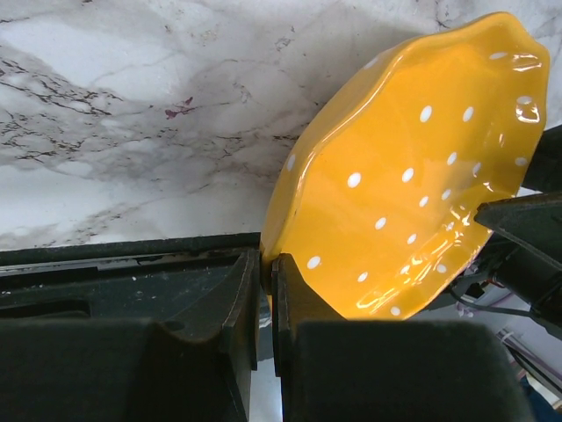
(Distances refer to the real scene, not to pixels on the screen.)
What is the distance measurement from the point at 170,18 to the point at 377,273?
180 mm

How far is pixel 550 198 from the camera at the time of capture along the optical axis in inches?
7.02

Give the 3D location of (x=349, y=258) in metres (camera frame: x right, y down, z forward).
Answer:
(0.037, 0.025, 0.198)

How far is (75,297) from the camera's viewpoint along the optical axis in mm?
191

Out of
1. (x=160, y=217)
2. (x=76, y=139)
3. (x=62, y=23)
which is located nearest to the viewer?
(x=62, y=23)

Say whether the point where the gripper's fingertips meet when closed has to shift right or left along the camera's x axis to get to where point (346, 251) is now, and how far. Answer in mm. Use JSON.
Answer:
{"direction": "right", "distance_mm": 42}

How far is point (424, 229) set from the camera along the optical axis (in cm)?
22.8

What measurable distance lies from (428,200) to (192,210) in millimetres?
142

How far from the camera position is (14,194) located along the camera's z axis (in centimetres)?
14.7

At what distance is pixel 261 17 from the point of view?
0.506 feet

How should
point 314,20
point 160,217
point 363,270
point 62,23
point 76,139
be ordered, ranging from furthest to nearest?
point 363,270, point 160,217, point 314,20, point 76,139, point 62,23

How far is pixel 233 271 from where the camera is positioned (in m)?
0.115

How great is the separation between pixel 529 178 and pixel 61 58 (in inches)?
10.85

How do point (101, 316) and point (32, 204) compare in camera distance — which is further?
point (101, 316)

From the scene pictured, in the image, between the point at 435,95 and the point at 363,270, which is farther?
the point at 363,270

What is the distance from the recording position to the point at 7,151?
137mm

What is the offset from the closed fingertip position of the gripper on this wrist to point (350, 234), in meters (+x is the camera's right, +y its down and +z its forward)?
(0.043, -0.009, 0.038)

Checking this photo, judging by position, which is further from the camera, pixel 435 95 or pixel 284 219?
pixel 435 95

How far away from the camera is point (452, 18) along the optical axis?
0.675 feet

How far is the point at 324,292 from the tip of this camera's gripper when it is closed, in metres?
0.064

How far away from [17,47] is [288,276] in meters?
0.125

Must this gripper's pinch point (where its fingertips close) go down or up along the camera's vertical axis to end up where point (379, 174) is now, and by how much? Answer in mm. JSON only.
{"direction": "up", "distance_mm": 39}

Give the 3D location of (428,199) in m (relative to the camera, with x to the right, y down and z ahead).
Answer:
(0.089, -0.010, 0.211)

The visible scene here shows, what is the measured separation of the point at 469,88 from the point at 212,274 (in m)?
0.188

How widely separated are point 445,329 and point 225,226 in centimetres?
18.8

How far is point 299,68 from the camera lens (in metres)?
0.177

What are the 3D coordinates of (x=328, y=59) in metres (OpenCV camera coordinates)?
(0.024, -0.083, 0.182)
